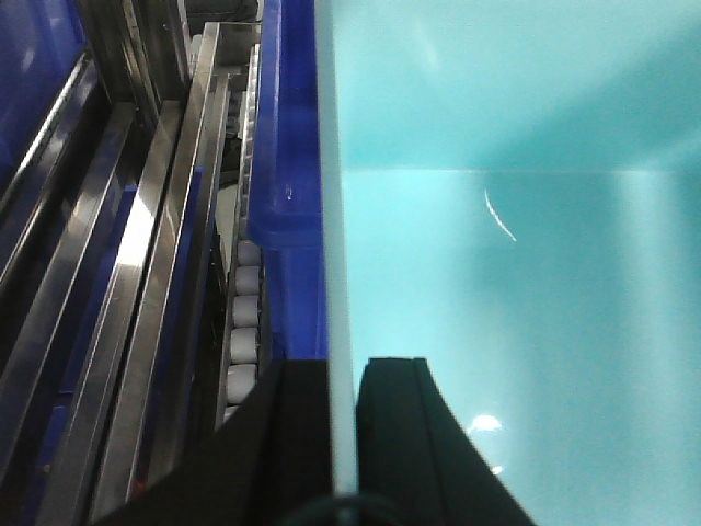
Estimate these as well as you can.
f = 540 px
The z-distance from the camera to the blue bin near (515, 275) is 22 cm.
The z-distance from the camera to the roller track near (246, 318) is 53 cm.
The z-distance from the camera to pixel (49, 504) is 34 cm.
The z-distance from the camera to pixel (441, 378) is 22 cm.
The z-distance from the camera to pixel (196, 486) is 7 cm.
The z-distance from the camera to pixel (661, 220) is 23 cm.
Compared with pixel (648, 84), pixel (35, 420) is farther from the lens by 14 cm.
